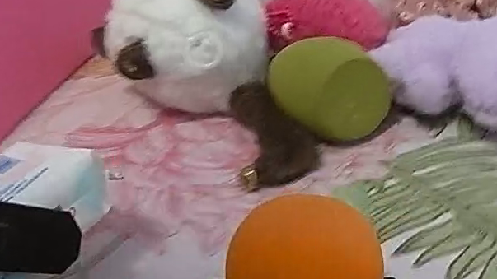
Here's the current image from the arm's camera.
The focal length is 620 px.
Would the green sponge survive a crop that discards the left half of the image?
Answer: Yes.
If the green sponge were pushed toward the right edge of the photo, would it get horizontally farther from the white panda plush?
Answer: Yes.
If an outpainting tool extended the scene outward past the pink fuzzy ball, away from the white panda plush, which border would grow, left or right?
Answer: Right.
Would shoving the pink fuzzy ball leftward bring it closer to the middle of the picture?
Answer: Yes.
